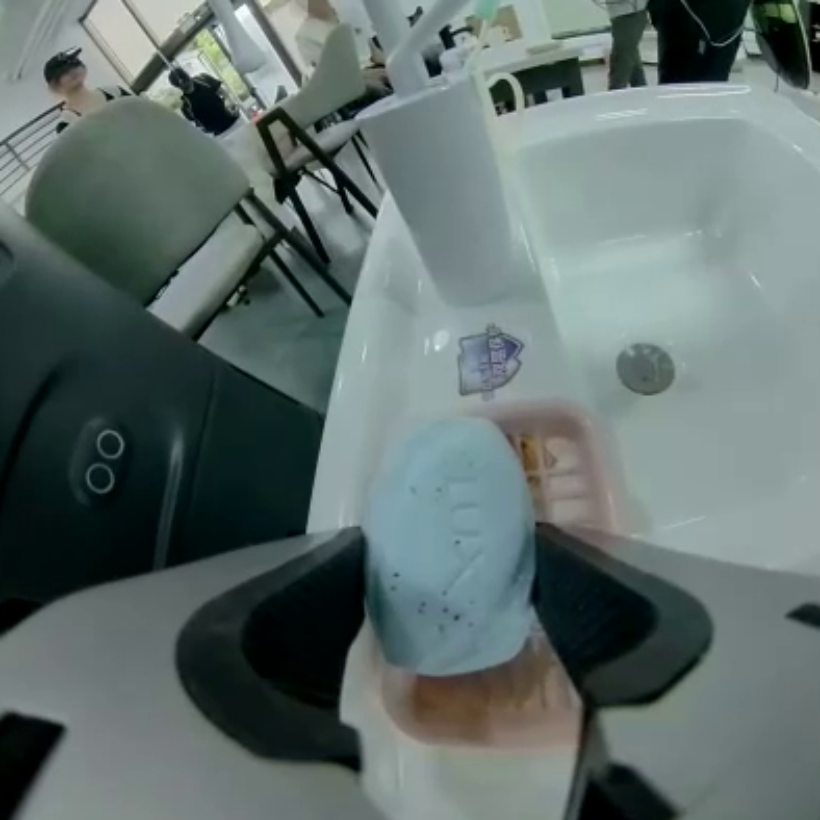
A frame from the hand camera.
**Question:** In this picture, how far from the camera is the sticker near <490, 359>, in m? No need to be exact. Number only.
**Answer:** 0.16

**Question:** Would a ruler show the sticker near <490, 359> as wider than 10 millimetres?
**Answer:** Yep

